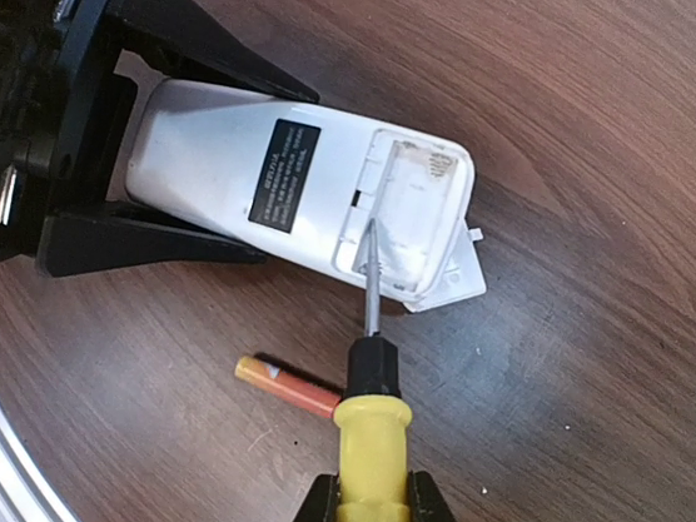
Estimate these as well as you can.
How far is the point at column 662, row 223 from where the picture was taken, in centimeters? 16.1 cm
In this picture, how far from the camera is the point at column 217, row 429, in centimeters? 16.7 cm
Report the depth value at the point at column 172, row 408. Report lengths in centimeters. 17.2 cm
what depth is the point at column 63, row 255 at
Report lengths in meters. 0.108 m
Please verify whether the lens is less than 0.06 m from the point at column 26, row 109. no
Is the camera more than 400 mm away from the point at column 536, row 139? no
